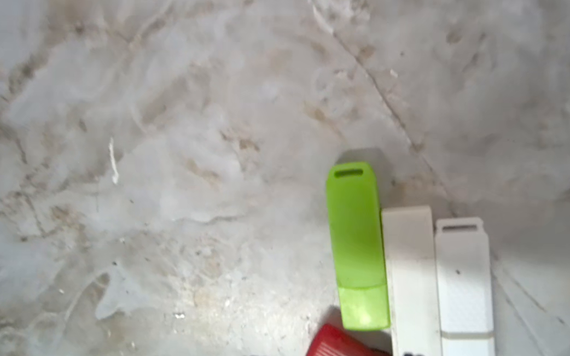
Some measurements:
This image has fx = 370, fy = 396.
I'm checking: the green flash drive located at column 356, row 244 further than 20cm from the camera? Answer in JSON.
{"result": false}

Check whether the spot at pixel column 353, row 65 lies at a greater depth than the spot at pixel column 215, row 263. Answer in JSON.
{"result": false}

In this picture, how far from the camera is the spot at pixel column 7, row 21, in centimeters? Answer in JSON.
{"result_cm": 17.3}

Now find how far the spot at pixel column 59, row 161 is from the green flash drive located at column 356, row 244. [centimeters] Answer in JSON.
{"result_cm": 13.4}

